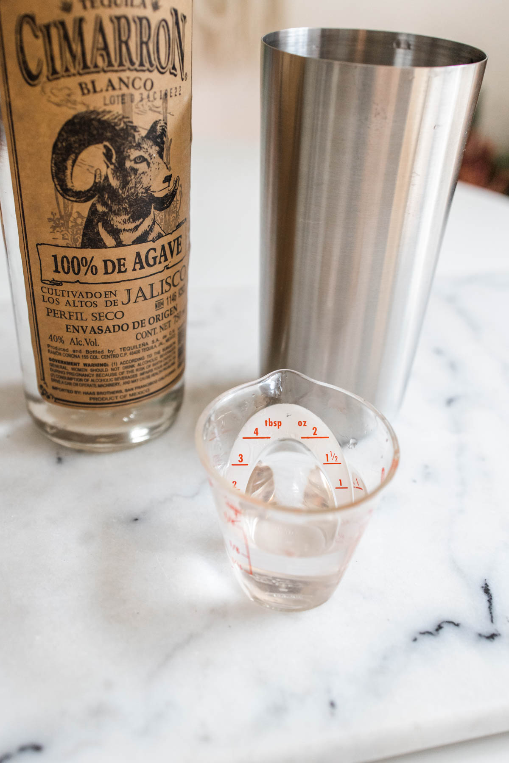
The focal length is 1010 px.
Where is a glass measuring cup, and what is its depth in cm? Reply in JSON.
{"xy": [265, 468], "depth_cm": 36.0}
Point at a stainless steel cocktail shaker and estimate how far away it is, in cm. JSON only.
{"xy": [356, 199], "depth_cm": 34.2}
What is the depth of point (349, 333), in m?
0.371
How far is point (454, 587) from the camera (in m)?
0.333
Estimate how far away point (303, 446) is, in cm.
36.5
